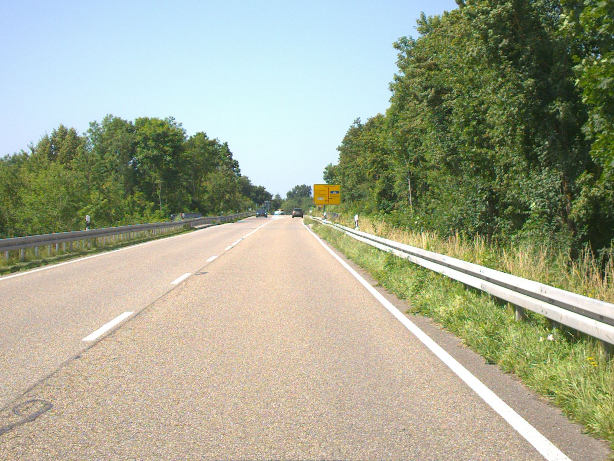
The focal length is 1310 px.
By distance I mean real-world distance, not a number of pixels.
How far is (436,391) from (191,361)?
9.73 ft

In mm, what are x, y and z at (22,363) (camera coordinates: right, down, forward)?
(-2795, 1295, 12883)

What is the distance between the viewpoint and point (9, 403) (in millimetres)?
10244

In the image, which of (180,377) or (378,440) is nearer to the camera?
(378,440)

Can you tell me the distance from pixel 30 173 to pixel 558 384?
71.9 m

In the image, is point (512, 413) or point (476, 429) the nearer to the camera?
point (476, 429)

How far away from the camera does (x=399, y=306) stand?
20308 millimetres

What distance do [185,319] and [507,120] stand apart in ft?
59.2

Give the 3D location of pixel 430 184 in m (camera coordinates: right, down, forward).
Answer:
(6.27, -2.29, 66.64)

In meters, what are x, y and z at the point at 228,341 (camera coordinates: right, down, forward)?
(-0.90, 1.26, 15.04)

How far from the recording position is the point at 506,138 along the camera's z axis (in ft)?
118

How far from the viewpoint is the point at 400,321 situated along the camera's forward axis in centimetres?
1774

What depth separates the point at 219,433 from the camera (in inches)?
351

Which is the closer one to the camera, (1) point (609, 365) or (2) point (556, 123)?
(1) point (609, 365)

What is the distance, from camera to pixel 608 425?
28.1 feet

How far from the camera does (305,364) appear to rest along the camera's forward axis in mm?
12835

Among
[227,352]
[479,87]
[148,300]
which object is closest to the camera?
[227,352]

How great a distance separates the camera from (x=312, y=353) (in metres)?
13.9

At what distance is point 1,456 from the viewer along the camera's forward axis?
802 centimetres

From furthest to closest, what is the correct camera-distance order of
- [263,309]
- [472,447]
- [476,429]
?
[263,309], [476,429], [472,447]

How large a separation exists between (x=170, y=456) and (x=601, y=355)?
13.7 feet

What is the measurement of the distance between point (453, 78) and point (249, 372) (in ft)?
92.4

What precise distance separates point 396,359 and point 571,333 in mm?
1858
